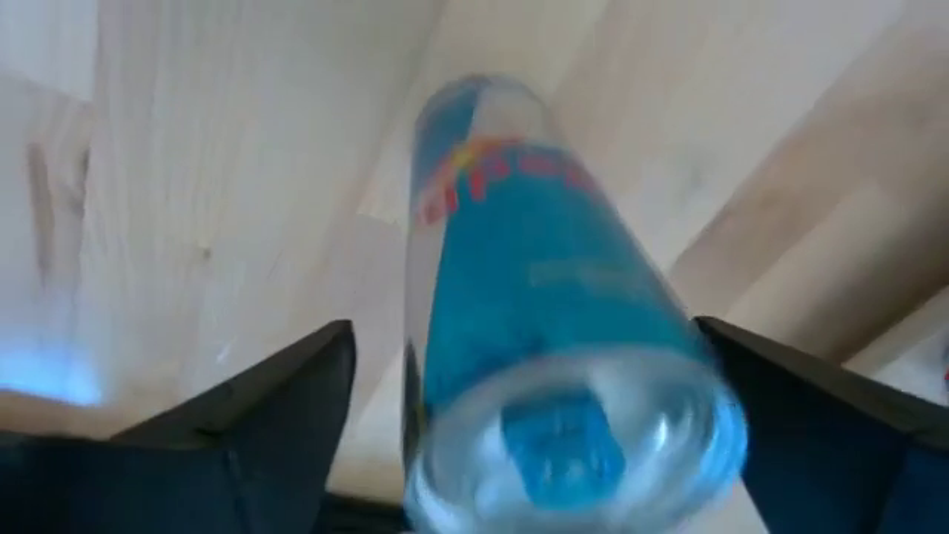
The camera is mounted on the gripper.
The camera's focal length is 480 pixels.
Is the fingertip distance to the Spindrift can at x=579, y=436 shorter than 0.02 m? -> nope
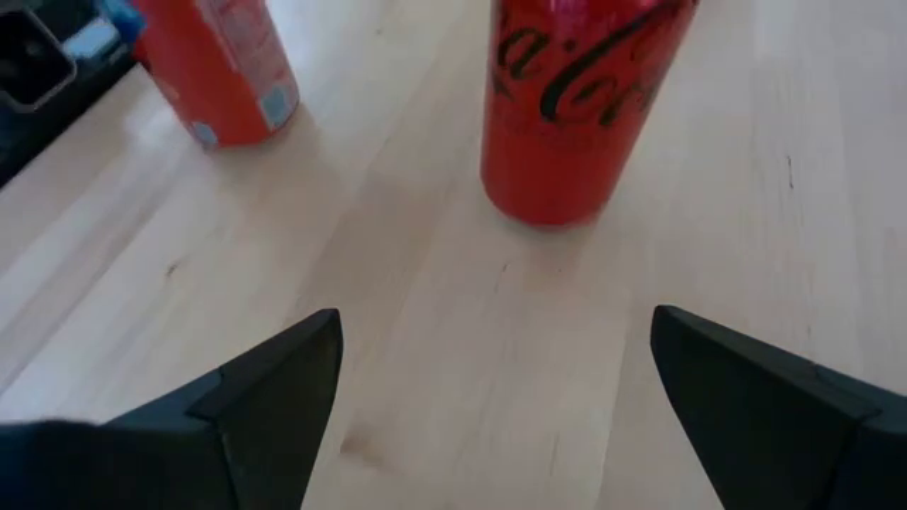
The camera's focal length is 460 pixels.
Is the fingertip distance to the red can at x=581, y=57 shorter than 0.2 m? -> yep
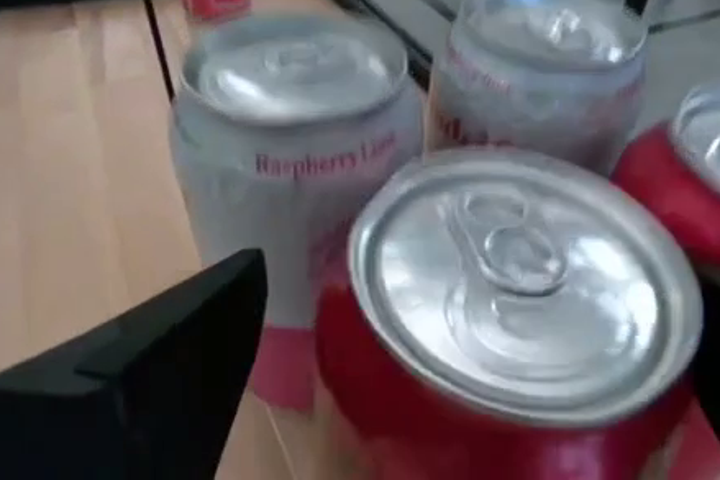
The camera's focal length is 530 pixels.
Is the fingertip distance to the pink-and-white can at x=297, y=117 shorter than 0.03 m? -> nope
